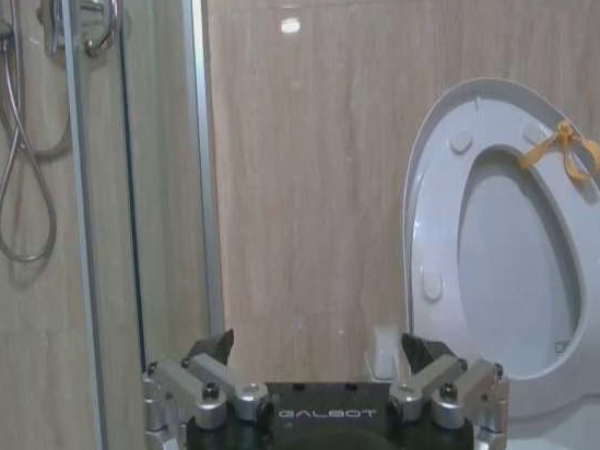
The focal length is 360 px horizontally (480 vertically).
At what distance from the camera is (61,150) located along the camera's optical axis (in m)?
0.935

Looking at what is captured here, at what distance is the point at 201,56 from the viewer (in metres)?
0.911

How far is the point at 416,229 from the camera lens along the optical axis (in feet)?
2.021

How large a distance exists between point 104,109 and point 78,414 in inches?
29.14

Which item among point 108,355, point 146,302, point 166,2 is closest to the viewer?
point 108,355

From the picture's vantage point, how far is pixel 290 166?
943 mm

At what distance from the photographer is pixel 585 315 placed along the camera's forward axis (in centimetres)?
55.9

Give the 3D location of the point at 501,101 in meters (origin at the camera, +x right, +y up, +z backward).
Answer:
(0.387, 0.179, -0.672)

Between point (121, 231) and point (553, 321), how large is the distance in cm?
73.7

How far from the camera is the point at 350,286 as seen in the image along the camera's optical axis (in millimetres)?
945

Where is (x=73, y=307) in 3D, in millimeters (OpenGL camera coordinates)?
(-612, -168, -956)

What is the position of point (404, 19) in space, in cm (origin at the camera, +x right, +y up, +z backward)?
(26.9, 39.6, -90.4)

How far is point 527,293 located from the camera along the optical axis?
63.7cm

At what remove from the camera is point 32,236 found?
0.949 metres

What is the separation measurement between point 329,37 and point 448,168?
44.5 centimetres

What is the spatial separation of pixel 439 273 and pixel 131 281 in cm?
49.2

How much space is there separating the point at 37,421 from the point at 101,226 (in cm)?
74.4

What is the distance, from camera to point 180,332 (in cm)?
78.6

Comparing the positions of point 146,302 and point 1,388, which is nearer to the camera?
point 146,302

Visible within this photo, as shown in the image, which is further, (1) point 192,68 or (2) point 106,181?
(1) point 192,68

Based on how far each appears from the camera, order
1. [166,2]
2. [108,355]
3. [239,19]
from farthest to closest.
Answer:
[239,19]
[166,2]
[108,355]

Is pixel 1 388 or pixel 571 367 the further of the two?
pixel 1 388

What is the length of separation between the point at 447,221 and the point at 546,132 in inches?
8.56
